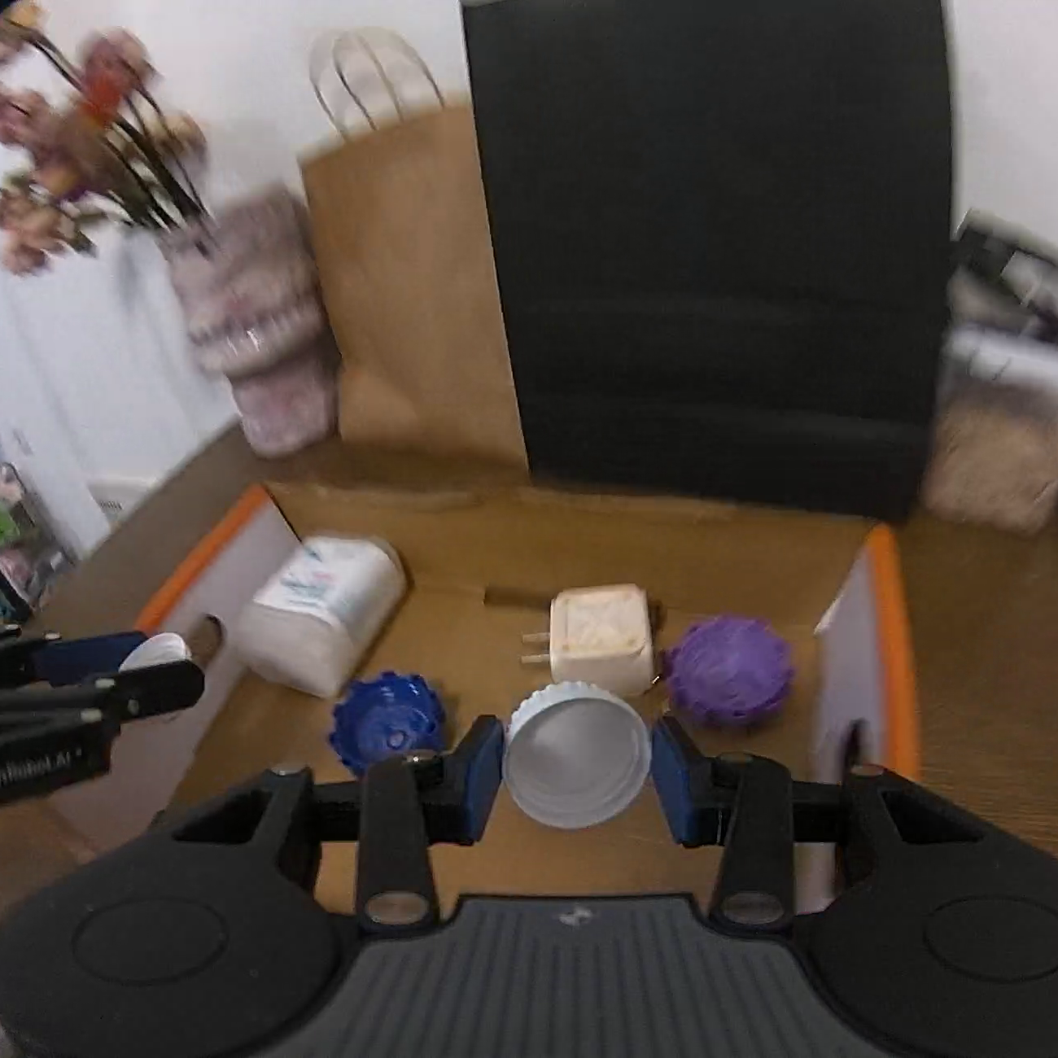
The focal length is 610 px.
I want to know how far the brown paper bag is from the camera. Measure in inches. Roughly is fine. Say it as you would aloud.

fourteen inches

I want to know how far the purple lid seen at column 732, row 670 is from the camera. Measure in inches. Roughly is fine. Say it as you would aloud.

ten inches

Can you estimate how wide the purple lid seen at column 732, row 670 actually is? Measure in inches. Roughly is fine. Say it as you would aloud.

two inches

